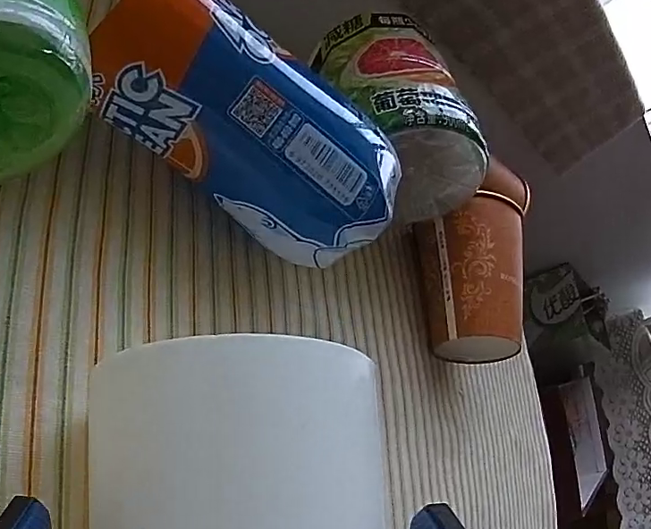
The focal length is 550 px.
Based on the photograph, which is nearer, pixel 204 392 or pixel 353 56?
pixel 204 392

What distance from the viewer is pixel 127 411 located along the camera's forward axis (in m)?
0.10

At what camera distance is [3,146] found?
122 millimetres

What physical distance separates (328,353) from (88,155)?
116 mm

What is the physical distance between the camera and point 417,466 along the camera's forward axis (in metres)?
0.26

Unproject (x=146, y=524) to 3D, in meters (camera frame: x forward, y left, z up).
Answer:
(0.091, 0.033, -0.049)

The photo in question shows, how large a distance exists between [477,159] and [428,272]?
0.08 metres

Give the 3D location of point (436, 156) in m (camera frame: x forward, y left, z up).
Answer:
(0.257, -0.054, 0.052)

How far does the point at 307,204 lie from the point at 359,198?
0.02 m

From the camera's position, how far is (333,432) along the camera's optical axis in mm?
107

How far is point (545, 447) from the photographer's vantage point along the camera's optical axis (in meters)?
0.41

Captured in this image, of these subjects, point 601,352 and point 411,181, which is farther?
point 601,352

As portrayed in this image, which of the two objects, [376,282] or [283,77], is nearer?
[283,77]

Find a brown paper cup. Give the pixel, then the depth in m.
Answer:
(472, 280), 0.290 m

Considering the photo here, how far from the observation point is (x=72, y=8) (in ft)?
0.38

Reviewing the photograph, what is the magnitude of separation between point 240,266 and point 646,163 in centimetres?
55.0

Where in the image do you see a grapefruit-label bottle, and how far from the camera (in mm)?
(410,103), 244 mm

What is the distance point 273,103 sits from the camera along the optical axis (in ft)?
0.56

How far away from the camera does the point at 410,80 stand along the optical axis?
0.827 ft
